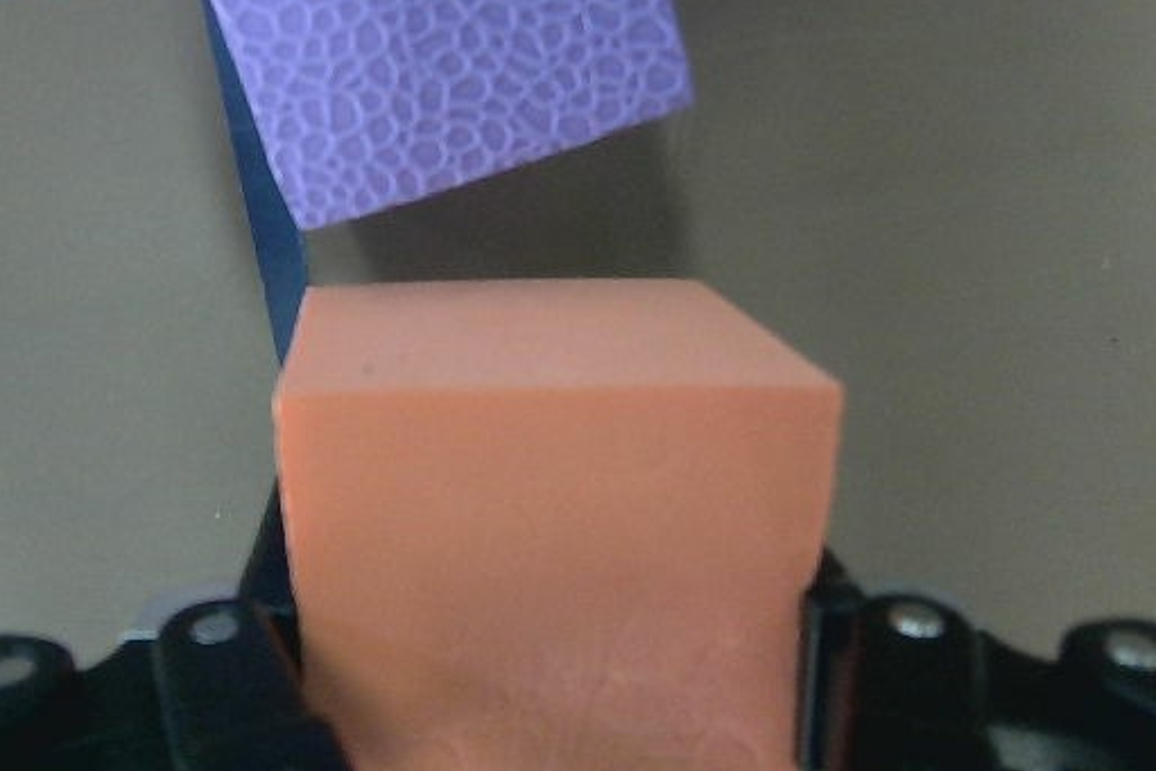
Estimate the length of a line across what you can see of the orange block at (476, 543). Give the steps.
True span: about 5.8 cm
Edge pixels: (288, 543), (820, 543)
Apparent span = 820 - 288 = 532 px
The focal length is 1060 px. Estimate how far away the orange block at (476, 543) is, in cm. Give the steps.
Distance = focal length * true span / apparent span = 1060 * 5.8 / 532 = 11.6 cm
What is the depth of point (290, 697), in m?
0.09
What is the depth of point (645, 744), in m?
0.12
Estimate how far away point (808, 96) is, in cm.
21.0
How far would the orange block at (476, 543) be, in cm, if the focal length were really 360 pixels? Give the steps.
Distance = focal length * true span / apparent span = 360 * 5.8 / 532 = 3.9 cm
